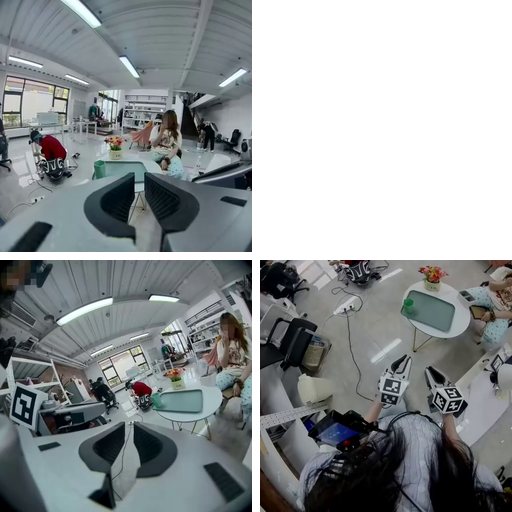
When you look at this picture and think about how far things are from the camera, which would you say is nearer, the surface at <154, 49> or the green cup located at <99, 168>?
The green cup located at <99, 168> is the nearer one.
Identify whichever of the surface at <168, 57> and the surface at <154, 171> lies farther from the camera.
It's the surface at <168, 57>.
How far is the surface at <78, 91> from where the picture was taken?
Estimated at 4.90 m.
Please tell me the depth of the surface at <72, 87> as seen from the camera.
I'd say 4.43 m.
